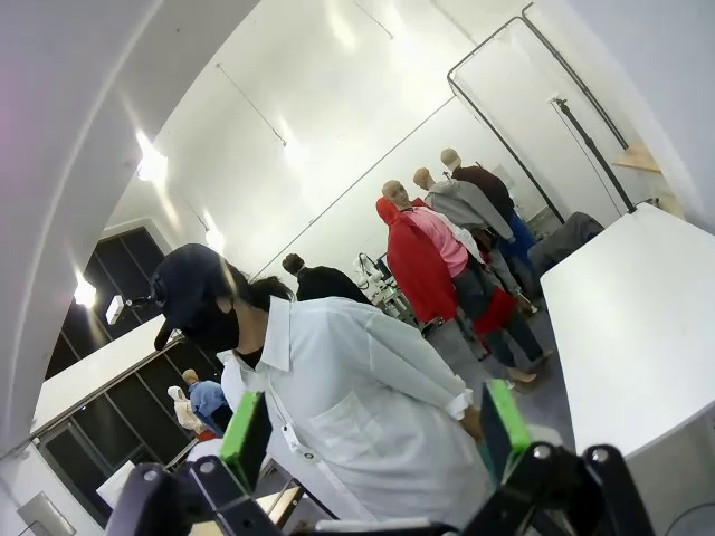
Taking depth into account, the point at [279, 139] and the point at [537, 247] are 14.7 feet apart.
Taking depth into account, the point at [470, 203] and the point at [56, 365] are 20.6 feet apart.
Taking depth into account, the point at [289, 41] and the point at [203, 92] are 5.4 feet apart.
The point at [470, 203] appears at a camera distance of 10.3 feet.
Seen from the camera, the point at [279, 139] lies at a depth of 18.5 feet.
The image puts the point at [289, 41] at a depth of 16.7 feet.
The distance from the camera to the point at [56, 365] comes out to 16.3 feet.
